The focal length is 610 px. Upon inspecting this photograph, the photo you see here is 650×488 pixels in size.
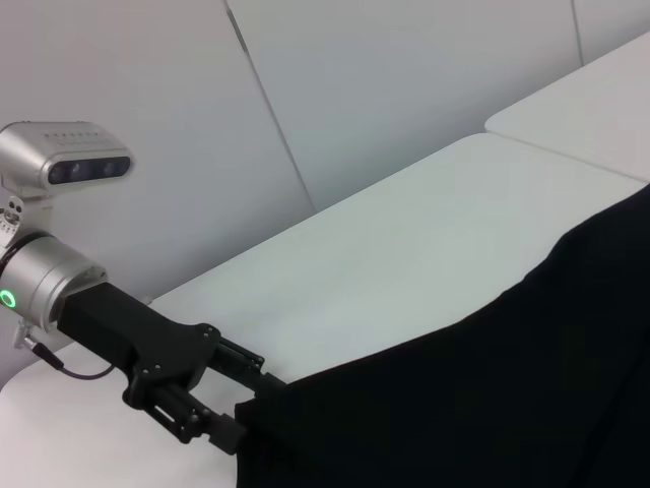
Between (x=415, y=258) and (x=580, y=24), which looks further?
(x=580, y=24)

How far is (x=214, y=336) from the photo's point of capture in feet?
1.382

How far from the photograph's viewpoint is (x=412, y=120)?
0.737 meters

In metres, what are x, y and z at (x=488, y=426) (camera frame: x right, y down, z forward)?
(0.090, 0.103, 0.354)

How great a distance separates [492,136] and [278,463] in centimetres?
43.9

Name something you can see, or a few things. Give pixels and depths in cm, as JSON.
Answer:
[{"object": "shirt", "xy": [488, 397], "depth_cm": 37.2}]

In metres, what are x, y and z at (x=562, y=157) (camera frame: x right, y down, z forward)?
(0.218, -0.083, 0.584)

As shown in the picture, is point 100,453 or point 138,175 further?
point 138,175

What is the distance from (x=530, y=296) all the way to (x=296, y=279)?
0.739 ft

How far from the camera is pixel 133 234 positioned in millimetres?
670

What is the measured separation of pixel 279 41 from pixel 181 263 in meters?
0.267

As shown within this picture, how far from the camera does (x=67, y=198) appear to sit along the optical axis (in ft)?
2.057

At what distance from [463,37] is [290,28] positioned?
0.670 ft

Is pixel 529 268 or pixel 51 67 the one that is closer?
pixel 529 268

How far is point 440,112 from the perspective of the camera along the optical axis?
743 millimetres

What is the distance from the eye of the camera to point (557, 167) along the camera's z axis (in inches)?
22.57

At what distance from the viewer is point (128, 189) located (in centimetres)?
65.2

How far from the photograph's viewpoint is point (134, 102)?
2.039 feet
